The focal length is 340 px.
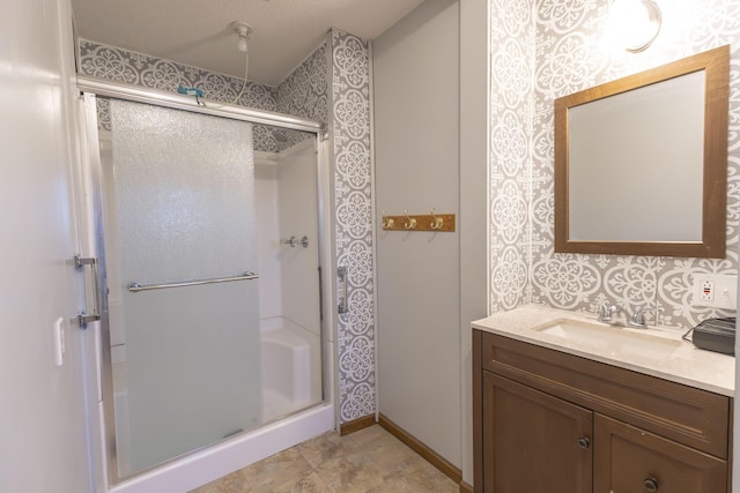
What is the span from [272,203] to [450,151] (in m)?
1.82

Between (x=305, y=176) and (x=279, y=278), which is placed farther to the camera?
(x=279, y=278)

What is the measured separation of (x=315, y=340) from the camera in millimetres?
2316

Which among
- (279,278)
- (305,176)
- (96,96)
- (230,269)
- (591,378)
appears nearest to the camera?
(591,378)

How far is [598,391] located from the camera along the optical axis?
1.02 metres

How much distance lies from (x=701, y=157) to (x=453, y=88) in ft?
3.25

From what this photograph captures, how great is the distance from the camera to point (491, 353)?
1326mm

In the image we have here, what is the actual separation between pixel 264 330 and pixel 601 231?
2.32 meters

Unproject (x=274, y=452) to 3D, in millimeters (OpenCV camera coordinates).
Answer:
(-548, 1182, 1930)

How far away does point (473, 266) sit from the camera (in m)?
1.54

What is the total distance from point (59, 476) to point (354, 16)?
7.22 feet

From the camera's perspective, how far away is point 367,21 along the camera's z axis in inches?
74.5

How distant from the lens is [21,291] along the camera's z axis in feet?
1.98

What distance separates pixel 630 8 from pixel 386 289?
5.54 feet

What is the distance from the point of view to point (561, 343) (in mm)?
1117

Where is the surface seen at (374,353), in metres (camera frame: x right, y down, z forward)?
(0.03, 0.71, 2.22)

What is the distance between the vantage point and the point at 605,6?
4.42 feet

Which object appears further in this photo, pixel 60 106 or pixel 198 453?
pixel 198 453

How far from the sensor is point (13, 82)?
0.60m

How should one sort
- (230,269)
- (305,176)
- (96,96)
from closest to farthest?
(96,96) < (230,269) < (305,176)

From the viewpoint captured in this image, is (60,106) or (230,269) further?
(230,269)

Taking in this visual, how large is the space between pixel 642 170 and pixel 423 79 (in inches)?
42.8

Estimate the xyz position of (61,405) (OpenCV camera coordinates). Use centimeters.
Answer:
(-80, 42, 88)
